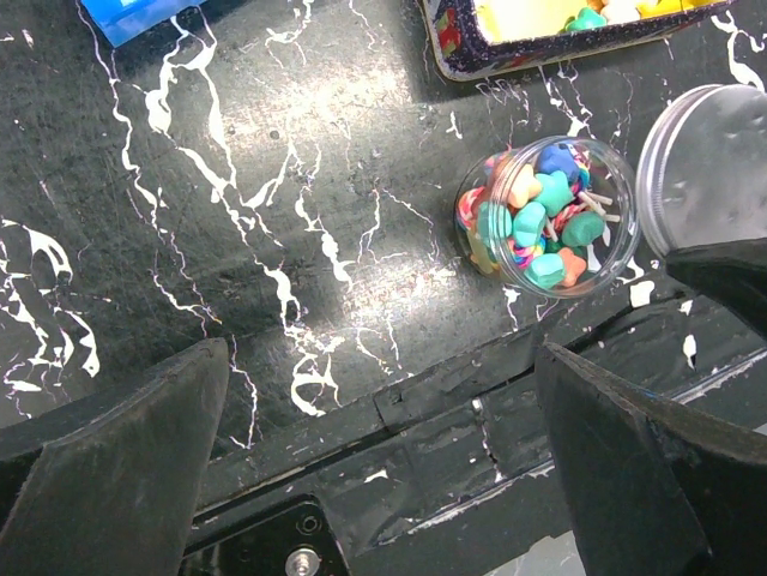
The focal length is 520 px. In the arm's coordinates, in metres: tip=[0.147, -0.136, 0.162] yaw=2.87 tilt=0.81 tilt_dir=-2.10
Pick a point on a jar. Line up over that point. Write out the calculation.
Jar: pixel (547, 207)
Where the gripper would land: (311, 298)
Offset right in the picture ≈ 0.116 m
Offset up in the picture ≈ 0.051 m
Picture right, in the arm's axes = (cos(yaw), sin(yaw)) = (cos(2.87), sin(2.87)) = (-0.963, 0.268)
Picture up, in the arm's axes = (-sin(yaw), cos(yaw)) = (-0.268, -0.963)
Move = offset right · picture right + offset up · picture up = 0.116 · (-0.963, 0.268) + 0.051 · (-0.268, -0.963) = (-0.125, -0.018) m
Target = tip + move = (0.147, -0.136) + (-0.125, -0.018) = (0.022, -0.154) m
Length of the move = √((-0.125)² + (-0.018)²) = 0.126 m
Lined up before the move (within 0.02 m)? 0.126 ≥ 0.02, so no
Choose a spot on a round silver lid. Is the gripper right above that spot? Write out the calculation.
Round silver lid: pixel (716, 171)
Where the gripper would land: (311, 298)
Offset right in the picture ≈ 0.162 m
Offset up in the picture ≈ 0.065 m
Picture right, in the arm's axes = (cos(yaw), sin(yaw)) = (cos(2.87), sin(2.87)) = (-0.963, 0.268)
Picture up, in the arm's axes = (-sin(yaw), cos(yaw)) = (-0.268, -0.963)
Move = offset right · picture right + offset up · picture up = 0.162 · (-0.963, 0.268) + 0.065 · (-0.268, -0.963) = (-0.173, -0.019) m
Target = tip + move = (0.147, -0.136) + (-0.173, -0.019) = (-0.026, -0.155) m
Length of the move = √((-0.173)² + (-0.019)²) = 0.174 m
Lined up (within 0.02 m)? 0.174 ≥ 0.02, so no
